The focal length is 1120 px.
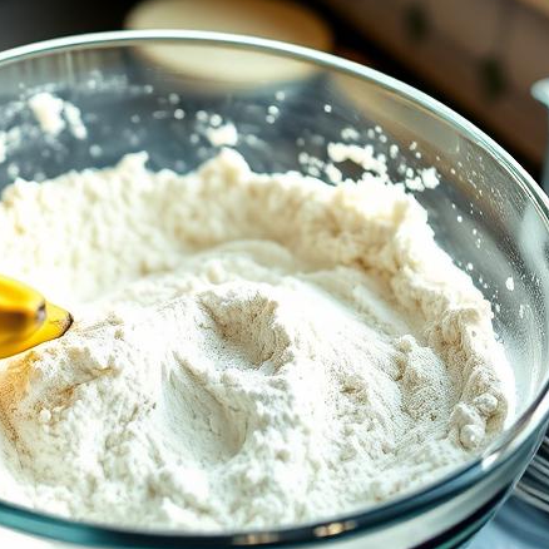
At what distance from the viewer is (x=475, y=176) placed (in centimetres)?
75

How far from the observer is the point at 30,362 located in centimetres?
65

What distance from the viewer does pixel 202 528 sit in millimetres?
564

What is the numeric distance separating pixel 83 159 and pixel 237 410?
0.33 meters

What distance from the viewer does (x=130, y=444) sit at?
61 cm

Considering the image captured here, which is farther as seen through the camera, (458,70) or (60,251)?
(458,70)

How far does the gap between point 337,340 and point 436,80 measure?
706mm

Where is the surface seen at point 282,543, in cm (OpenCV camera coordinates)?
(0, 11, 47)

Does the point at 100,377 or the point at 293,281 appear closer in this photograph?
the point at 100,377

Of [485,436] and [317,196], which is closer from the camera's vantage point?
[485,436]

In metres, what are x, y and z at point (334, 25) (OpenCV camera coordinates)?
(0.08, -0.32, 1.45)

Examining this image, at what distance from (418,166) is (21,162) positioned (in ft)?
1.00

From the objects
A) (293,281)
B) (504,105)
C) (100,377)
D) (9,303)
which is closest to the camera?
(9,303)

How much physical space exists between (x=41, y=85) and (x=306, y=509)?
409mm

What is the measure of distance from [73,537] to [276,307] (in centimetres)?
24

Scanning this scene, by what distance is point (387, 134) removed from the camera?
814 millimetres

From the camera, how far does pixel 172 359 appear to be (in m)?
0.66

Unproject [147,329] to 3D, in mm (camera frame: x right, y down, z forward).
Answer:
(-76, 33, 671)

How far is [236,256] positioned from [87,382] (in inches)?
7.7

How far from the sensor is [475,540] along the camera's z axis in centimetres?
76

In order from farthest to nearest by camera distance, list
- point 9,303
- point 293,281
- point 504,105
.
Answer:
point 504,105 → point 293,281 → point 9,303

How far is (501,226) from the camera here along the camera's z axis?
28.9 inches

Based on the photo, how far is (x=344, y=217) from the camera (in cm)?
79
